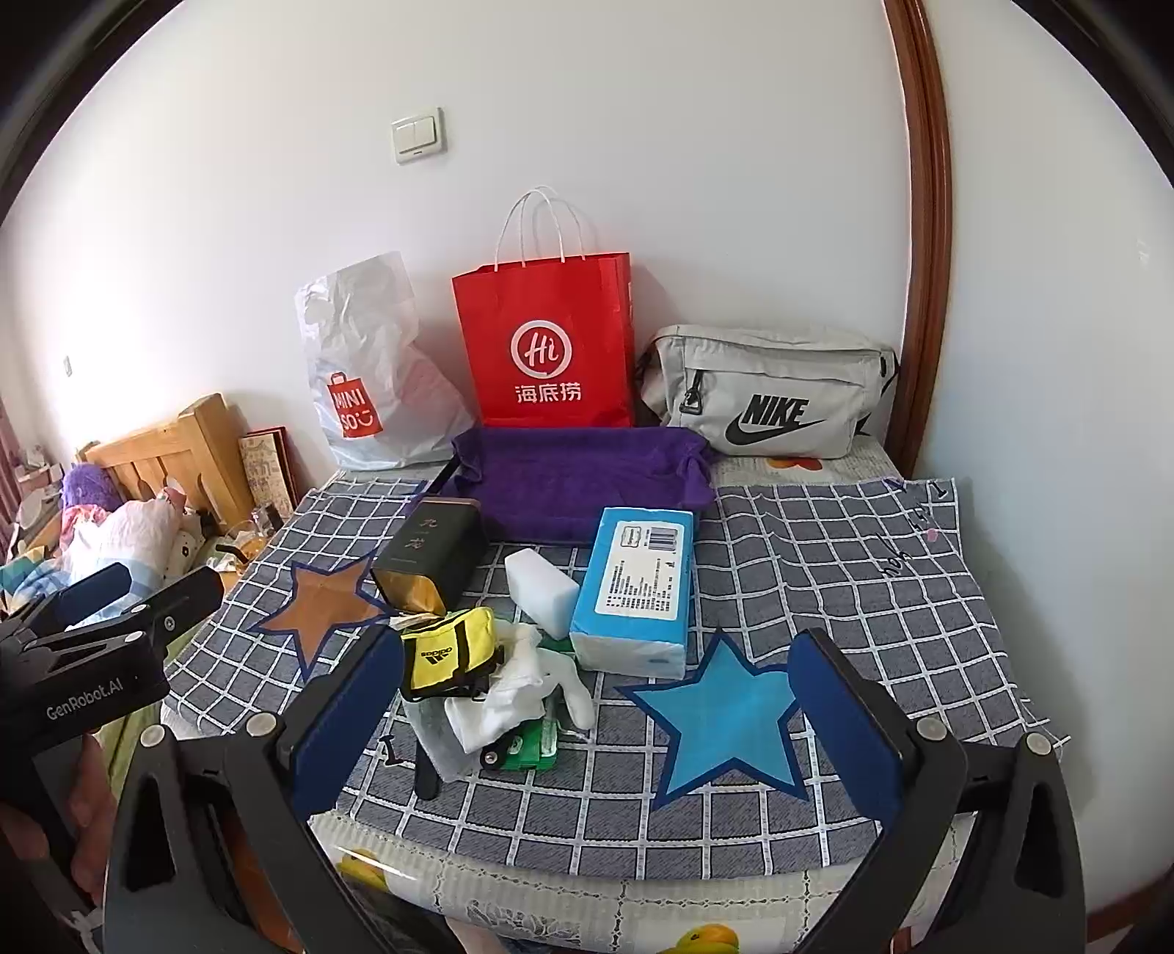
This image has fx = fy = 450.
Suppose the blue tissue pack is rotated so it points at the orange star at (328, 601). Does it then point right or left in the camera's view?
left
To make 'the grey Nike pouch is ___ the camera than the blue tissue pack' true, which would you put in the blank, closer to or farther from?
farther from
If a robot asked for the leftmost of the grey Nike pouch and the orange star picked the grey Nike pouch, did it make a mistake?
yes
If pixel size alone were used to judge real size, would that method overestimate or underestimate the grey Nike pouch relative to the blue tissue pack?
underestimate
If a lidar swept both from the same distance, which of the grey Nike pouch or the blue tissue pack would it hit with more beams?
the grey Nike pouch
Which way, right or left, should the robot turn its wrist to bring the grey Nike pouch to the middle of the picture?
right
